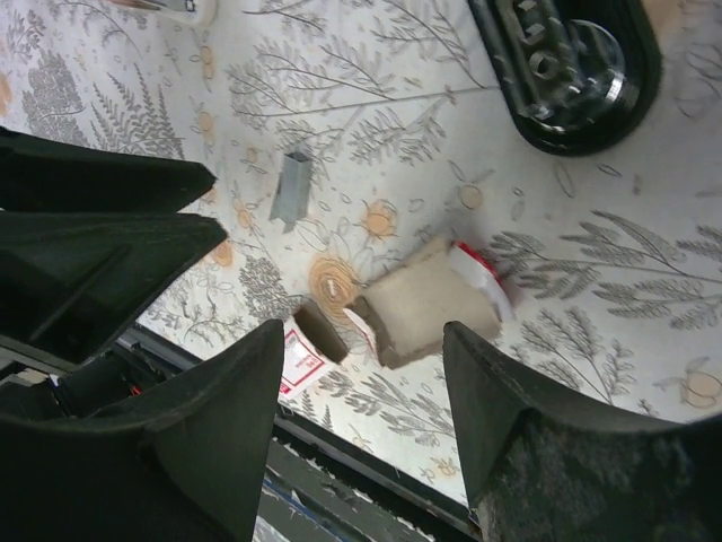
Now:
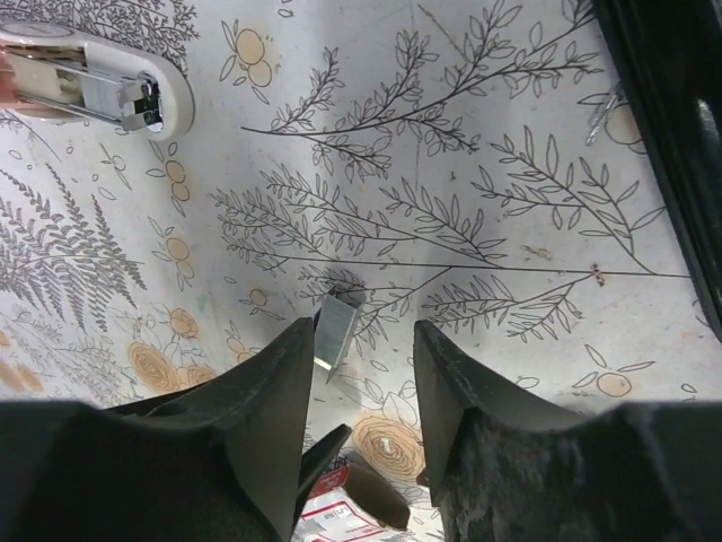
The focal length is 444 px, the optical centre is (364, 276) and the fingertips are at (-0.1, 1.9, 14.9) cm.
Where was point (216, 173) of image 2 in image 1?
[228, 51]
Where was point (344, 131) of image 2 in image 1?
[299, 3]
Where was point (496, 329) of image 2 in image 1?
[394, 156]
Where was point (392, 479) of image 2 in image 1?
[336, 323]
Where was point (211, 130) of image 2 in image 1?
[226, 16]
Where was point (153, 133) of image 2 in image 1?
[191, 19]
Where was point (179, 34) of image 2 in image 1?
out of view
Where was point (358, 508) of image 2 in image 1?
[303, 337]
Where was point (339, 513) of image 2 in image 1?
[289, 343]
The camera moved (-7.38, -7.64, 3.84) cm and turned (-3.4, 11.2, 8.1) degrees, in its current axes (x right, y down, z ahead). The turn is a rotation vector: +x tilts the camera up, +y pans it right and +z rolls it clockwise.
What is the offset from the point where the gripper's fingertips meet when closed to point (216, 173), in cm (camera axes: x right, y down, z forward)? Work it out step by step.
Match in image 1: (228, 51)
Lens distortion: small
Without the rotation = (228, 51) rotated by (3.4, -11.2, -8.1) degrees = (81, 24)
Disparity in y = 24 - 173 = -149 px
Pixels from centre = 24 - 276 = -252 px
Depth = (focal length · move down - pixels from centre · move ahead) / disparity = (444 · (-7.64) - (-252) · 3.84) / (-149) = (-3392.16 - (-967.68)) / (-149) = -2424.48 / (-149) = 16.3 cm
Right of the camera = (x - centre x) · depth / focal length = (216 - 364) · 16.3 / 444 = -5.4 cm
Down from the camera = (y - centre y) · depth / focal length = (173 - 276) · 16.3 / 444 = -3.8 cm
From the fingertips = (right, down, depth) - fingertips = (-5.4, -3.8, 16.3) - (-0.1, 1.9, 14.9) = (-5.3, -5.7, 1.4) cm
Between the fingers? no
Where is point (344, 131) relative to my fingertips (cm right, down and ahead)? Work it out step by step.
Match in image 1: (299, 3)
Lens distortion: small
Without the rotation = (299, 3) rotated by (3.4, -11.2, -8.1) degrees = (157, -33)
Disparity in x = 157 - 344 = -187 px
Pixels from centre = 157 - 364 = -207 px
Depth = (focal length · move right - pixels from centre · move ahead) / disparity = (444 · (-7.38) - (-207) · 3.84) / (-187) = (-3276.72 - (-794.88)) / (-187) = -2481.84 / (-187) = 13.3 cm
Right of the camera = (x - centre x) · depth / focal length = (344 - 364) · 13.3 / 444 = -0.6 cm
Down from the camera = (y - centre y) · depth / focal length = (131 - 276) · 13.3 / 444 = -4.3 cm
From the fingertips = (right, down, depth) - fingertips = (-0.6, -4.3, 13.3) - (-0.1, 1.9, 14.9) = (-0.5, -6.2, -1.6) cm
Between the fingers? no
